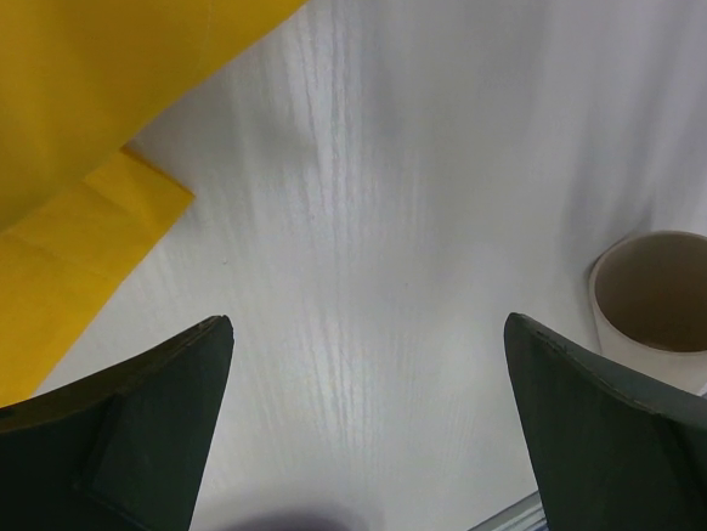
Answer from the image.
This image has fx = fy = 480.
> Let me know the depth of the spot at pixel <341, 208>. Use centimetres.
Looks like 18.8 cm.
> Now find how far the spot at pixel <64, 452> is from the spot at pixel <108, 376>. Use centimetres.
I'd say 2.8 cm.
> What's the camera-distance offset of the spot at pixel <201, 198> beyond the spot at pixel <64, 452>, in centimetres?
It's 9.1 cm deeper.
